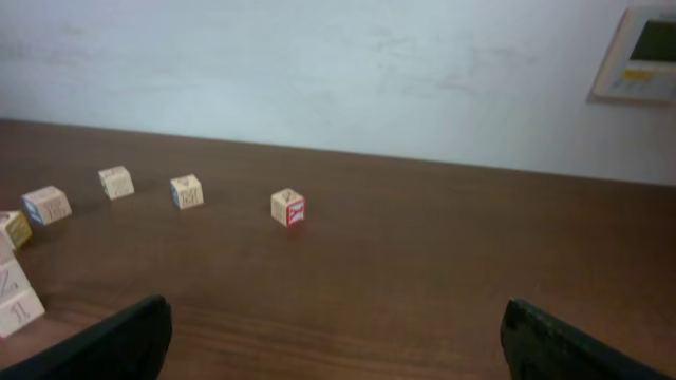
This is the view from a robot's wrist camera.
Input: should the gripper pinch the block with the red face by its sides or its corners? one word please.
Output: sides
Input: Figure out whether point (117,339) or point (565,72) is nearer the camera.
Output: Point (117,339), by the look of it.
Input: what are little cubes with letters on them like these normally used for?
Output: they're normally toys that kids stack and use to learn letters.
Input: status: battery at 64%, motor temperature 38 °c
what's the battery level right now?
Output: the battery is at 64%.
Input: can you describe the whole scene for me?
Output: a dark brown wooden surface runs up to a pale, slightly marked wall. several small lettered blocks sit on it, mostly over on the left, and a whitish device with a dark screen is at the upper right. two black gripper fingers poke in from the bottom corners.
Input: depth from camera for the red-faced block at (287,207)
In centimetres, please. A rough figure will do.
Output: About 41 centimetres from the camera.
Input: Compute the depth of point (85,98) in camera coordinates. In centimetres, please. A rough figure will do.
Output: The camera is 65 centimetres from point (85,98).
